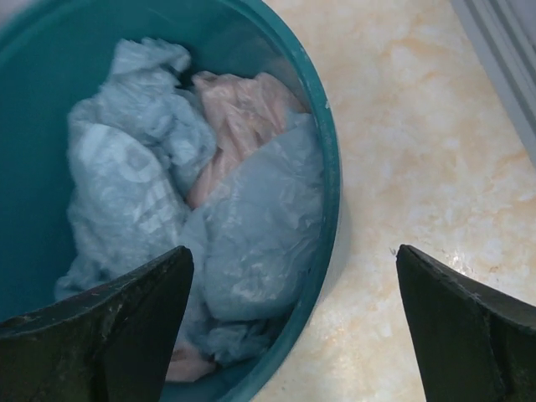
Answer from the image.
| the teal bucket located at [38, 66] sideways distance from gripper | Left 164 mm |
| TCP to the teal bucket located at [38, 66] along tool axis | 132 mm |
